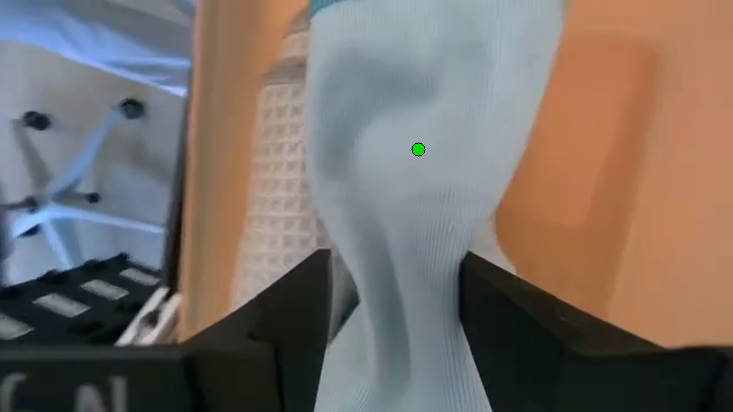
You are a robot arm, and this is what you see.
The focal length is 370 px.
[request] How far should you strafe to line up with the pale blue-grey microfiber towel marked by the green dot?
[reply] right by 0.5 cm
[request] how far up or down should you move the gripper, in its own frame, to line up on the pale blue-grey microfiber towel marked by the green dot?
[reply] up by 3.2 cm
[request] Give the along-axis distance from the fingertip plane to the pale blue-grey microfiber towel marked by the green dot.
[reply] 1.8 cm
